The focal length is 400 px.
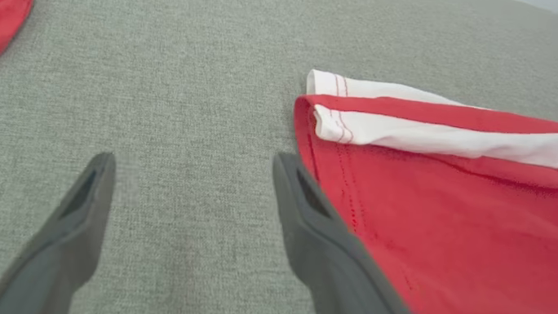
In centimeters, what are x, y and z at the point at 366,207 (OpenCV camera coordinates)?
(3.7, 2.2, 19.1)

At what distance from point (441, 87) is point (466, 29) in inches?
4.31

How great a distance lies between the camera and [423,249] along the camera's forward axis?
189 mm

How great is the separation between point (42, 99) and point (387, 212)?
0.165 metres

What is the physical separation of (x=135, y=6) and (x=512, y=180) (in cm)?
22.6

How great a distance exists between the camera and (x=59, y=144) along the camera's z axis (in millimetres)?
157

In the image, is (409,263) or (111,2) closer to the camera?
(409,263)

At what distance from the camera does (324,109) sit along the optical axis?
0.196 metres

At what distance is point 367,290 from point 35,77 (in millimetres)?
172

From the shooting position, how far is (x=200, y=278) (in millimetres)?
155

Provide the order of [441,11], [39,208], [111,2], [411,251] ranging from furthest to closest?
[441,11]
[111,2]
[411,251]
[39,208]

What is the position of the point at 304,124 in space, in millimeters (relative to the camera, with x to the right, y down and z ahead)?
(12, -17, 208)

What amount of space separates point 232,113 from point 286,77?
47 millimetres

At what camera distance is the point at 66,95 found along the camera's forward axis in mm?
170

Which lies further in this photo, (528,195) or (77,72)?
(528,195)

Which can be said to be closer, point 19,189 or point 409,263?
point 19,189

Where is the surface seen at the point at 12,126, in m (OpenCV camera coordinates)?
(-0.114, -0.012, 0.152)

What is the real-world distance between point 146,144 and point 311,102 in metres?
0.083

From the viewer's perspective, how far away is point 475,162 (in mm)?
224

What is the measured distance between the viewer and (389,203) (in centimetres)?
19.6

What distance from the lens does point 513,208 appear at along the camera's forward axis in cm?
21.7

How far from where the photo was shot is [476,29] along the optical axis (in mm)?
363

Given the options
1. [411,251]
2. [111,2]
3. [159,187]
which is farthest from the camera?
[111,2]
